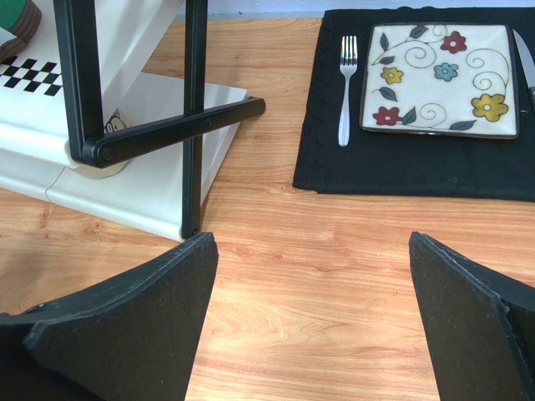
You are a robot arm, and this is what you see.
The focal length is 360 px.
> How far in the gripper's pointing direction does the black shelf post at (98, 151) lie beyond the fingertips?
roughly 12.9 cm
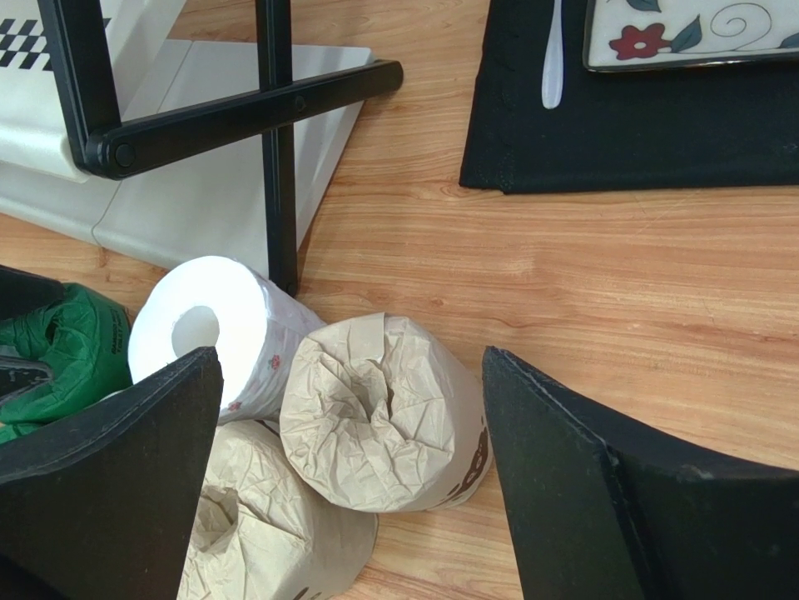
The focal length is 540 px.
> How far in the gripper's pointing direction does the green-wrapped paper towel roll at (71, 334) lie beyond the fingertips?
roughly 13.9 cm
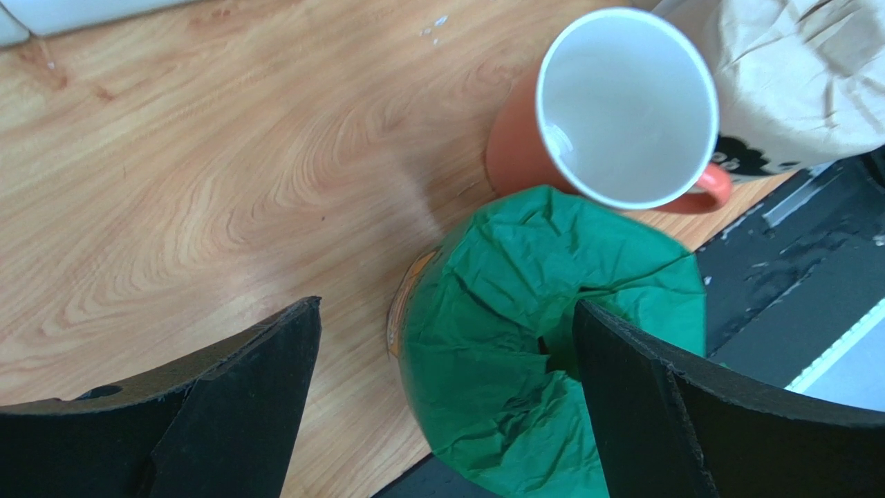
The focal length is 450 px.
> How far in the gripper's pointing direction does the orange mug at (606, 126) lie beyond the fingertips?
roughly 13.0 cm
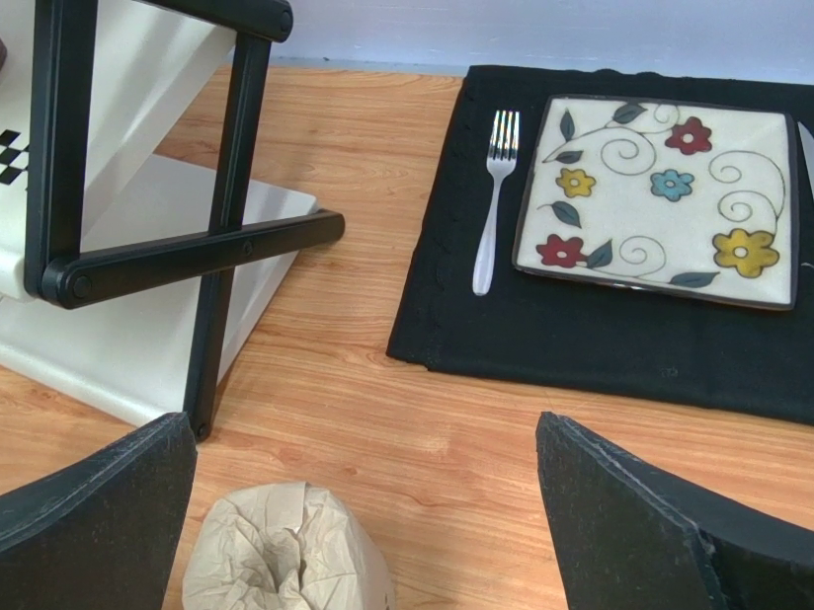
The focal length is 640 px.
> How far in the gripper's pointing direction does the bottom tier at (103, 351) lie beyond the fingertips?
roughly 25.5 cm
